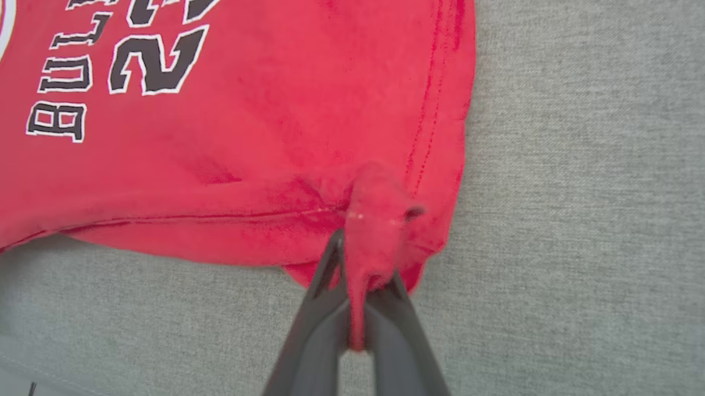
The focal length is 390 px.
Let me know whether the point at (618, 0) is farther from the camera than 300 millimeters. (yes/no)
No
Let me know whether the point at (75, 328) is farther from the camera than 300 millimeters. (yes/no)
No
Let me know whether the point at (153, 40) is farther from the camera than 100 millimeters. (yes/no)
Yes
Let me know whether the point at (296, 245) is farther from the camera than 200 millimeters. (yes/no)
No
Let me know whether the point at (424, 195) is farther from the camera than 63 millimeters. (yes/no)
Yes
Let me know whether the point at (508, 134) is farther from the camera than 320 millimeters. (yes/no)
No
